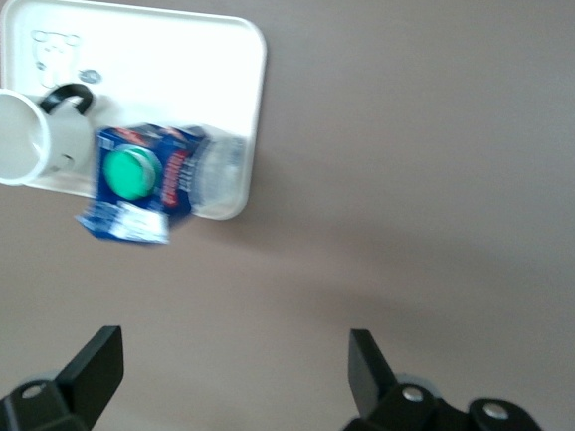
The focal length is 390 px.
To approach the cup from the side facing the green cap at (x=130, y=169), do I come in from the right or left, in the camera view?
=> right
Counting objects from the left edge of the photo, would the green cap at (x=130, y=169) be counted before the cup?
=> no
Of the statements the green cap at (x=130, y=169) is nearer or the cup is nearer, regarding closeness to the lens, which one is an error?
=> the cup is nearer
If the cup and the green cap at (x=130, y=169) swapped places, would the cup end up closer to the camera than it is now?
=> yes
